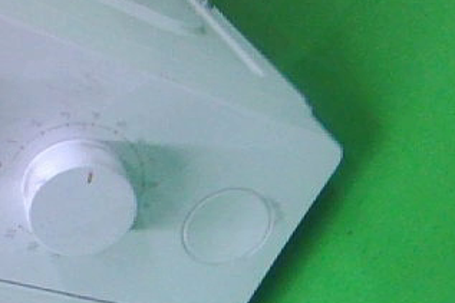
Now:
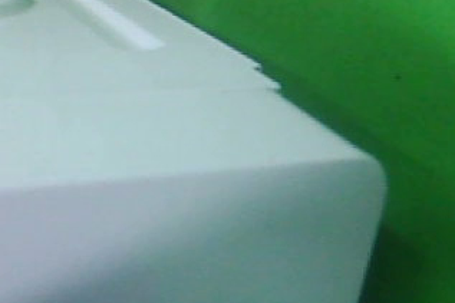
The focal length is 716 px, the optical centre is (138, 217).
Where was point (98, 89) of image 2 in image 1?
[241, 80]
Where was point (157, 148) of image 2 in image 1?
[265, 111]
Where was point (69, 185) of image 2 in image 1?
[238, 110]
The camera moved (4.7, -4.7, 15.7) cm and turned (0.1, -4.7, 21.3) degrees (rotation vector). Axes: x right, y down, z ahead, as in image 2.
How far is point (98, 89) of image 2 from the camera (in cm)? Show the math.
Same point in image 1: (241, 80)
Lens distortion: small
Without the rotation = (241, 80) rotated by (-0.1, 4.7, -21.3) degrees = (243, 40)
Shift in x = 243 - 98 = 145 px
Pixels from centre = 243 - 138 = 105 px
Depth = (focal length × move right - pixels from centre × move ahead) / shift = (716 × 4.7 - 105 × 15.7) / 145 = (3365.2 - 1648.5) / 145 = 1716.7 / 145 = 11.8 cm
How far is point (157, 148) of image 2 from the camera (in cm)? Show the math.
Same point in image 1: (265, 111)
Lens distortion: small
Without the rotation = (265, 111) rotated by (-0.1, 4.7, -21.3) degrees = (277, 60)
Shift in x = 277 - 157 = 120 px
Pixels from centre = 277 - 138 = 139 px
Depth = (focal length × move right - pixels from centre × move ahead) / shift = (716 × 4.7 - 139 × 15.7) / 120 = (3365.2 - 2182.3) / 120 = 1182.9 / 120 = 9.9 cm
